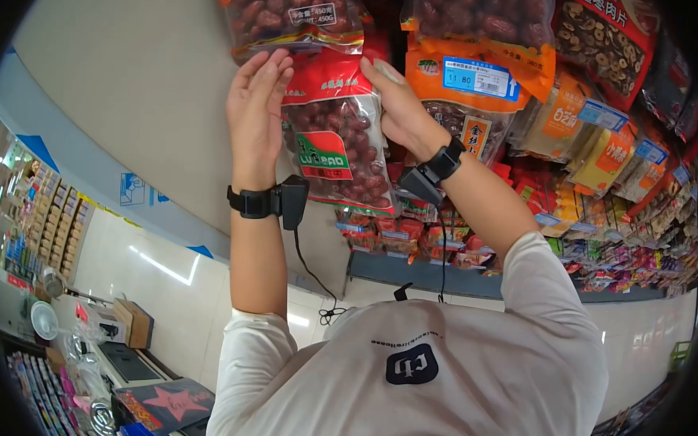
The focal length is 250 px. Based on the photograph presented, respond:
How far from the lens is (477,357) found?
198mm

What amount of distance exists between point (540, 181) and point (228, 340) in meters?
0.782

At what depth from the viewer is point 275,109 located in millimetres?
286

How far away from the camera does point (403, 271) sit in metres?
1.425

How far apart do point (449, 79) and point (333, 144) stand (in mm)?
188

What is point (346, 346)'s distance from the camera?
0.969 feet

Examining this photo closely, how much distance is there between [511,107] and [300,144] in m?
0.362

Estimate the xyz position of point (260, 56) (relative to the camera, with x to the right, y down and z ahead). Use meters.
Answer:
(-0.109, -0.198, 0.239)

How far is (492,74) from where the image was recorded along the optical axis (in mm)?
213

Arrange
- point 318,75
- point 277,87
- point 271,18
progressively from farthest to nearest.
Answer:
point 318,75 > point 277,87 > point 271,18

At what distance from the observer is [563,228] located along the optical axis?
0.565 metres

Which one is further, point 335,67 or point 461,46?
point 335,67

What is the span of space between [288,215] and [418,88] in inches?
11.13

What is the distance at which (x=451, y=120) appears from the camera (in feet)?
1.223

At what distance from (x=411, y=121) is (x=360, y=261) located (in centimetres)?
122.6

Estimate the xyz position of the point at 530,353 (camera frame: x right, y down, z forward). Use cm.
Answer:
(17.5, 13.1, 15.9)

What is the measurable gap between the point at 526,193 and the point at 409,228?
1.600 feet

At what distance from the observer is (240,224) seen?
11.40 inches

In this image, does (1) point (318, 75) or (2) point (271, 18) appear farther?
(1) point (318, 75)

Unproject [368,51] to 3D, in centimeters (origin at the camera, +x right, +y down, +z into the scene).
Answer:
(3.5, -27.5, 33.7)

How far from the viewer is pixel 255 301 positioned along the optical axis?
1.041 feet

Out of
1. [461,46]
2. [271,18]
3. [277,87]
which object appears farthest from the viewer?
[277,87]
